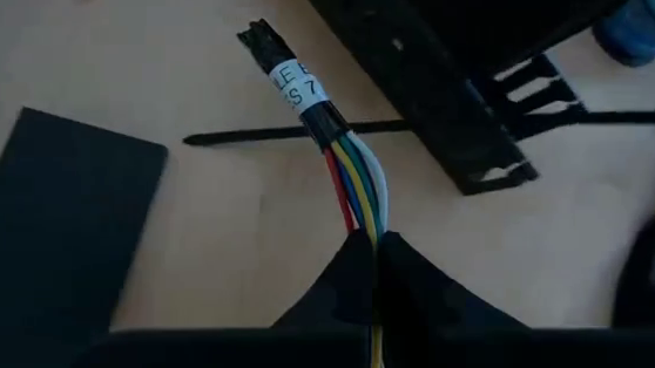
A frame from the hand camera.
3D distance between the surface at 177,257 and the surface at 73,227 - 0.039 metres.
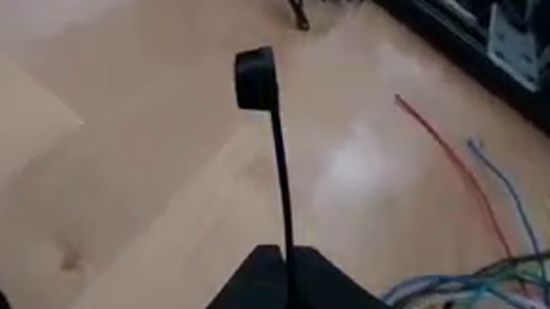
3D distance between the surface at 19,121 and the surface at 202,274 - 0.083 metres.
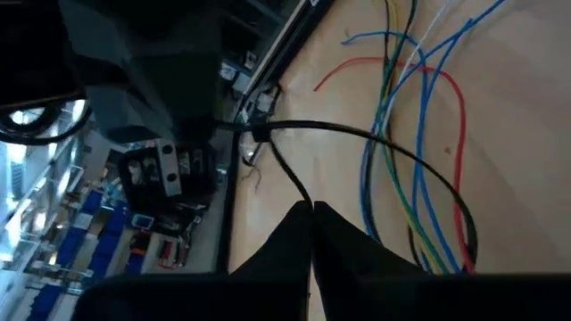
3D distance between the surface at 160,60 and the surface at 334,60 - 0.303 metres.
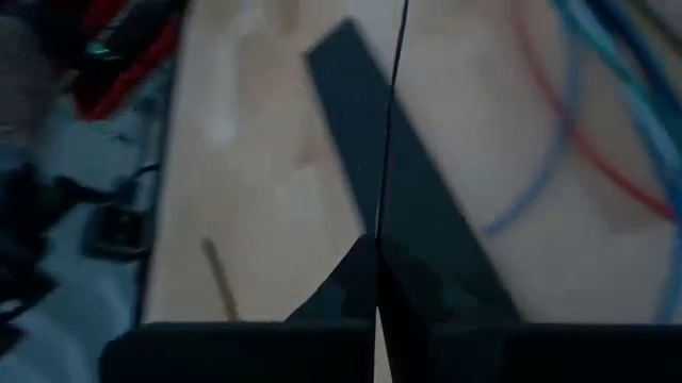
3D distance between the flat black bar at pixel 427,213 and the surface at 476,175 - 0.031 metres.
